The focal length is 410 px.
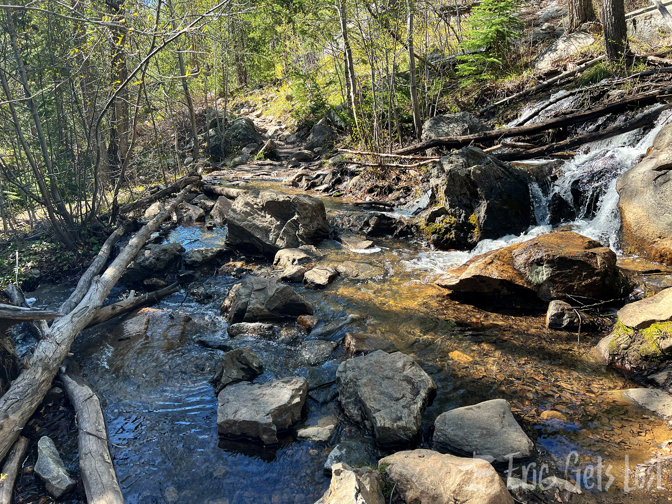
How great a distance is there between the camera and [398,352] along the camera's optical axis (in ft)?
13.7

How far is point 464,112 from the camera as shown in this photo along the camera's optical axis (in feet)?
38.0

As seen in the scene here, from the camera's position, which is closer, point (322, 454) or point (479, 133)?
point (322, 454)

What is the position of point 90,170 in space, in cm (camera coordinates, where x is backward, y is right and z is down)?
(-869, -522, -174)

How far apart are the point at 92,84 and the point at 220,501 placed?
29.7 ft

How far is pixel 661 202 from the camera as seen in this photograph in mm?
5891

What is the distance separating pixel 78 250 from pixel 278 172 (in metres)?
9.07

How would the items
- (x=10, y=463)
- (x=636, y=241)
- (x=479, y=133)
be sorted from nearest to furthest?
(x=10, y=463), (x=636, y=241), (x=479, y=133)

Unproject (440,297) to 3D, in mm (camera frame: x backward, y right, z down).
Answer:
(-5793, 1484, 650)

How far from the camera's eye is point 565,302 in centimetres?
498

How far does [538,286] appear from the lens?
5207 mm

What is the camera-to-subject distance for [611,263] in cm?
512

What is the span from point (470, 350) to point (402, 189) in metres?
6.66

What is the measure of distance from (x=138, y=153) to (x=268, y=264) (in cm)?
854

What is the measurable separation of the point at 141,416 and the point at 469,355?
3.42 metres

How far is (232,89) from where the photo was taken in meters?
29.4

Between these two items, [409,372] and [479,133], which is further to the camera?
[479,133]

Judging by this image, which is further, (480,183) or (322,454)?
(480,183)

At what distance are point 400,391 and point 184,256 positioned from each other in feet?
17.6

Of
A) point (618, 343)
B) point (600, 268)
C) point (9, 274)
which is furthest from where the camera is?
point (9, 274)

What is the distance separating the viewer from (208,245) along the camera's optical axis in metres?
8.73

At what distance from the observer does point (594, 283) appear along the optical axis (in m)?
4.98

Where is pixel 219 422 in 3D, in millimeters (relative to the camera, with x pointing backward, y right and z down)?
(-3588, -1022, 1500)
